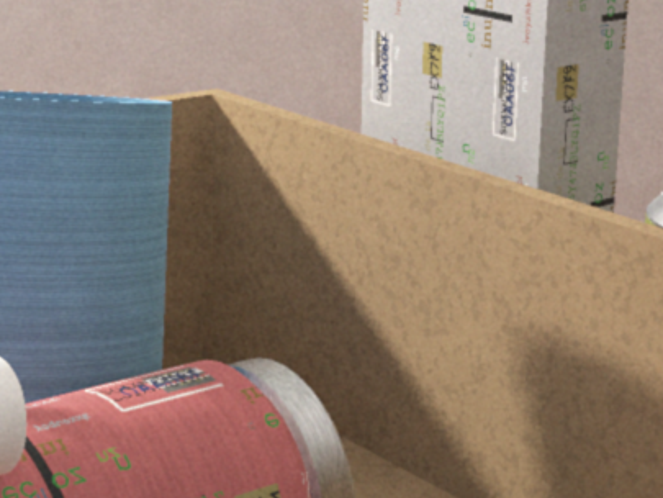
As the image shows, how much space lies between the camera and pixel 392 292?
60.1cm

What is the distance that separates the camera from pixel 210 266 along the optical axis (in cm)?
69.3

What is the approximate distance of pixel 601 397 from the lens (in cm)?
52.4

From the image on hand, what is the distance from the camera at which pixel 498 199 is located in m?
0.55

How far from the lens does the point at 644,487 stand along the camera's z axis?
20.31 inches

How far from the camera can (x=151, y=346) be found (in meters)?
0.54

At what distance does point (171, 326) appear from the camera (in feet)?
2.26

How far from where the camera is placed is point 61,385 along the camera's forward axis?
509 mm
